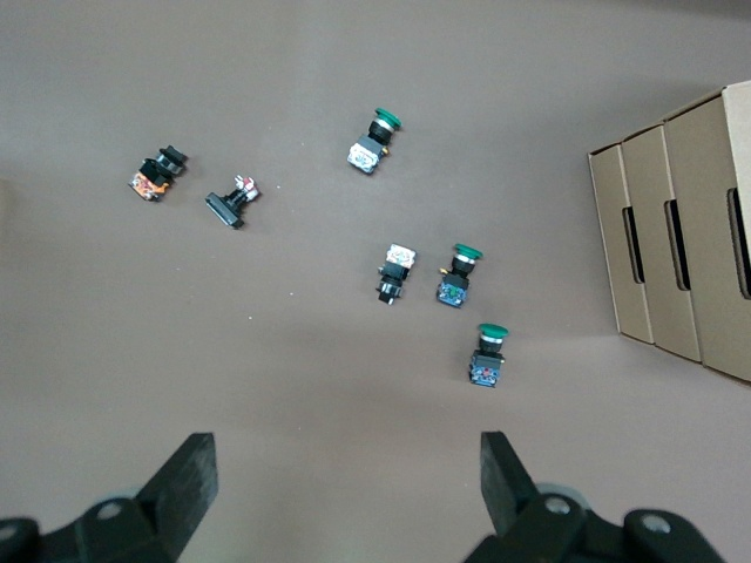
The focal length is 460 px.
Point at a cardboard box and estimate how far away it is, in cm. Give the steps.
Location: (655, 205)
Edge pixels: (643, 131), (679, 355)
Apparent size = √((679 - 643)² + (355 - 131)²) = 227 px
Actual size ≈ 23.0 cm
Distance from the camera = focal length · actual size / apparent size = 460 · 23.0 / 227 = 46.6 cm
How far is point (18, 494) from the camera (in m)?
0.670
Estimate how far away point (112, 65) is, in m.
0.610
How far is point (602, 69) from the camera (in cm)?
57.0
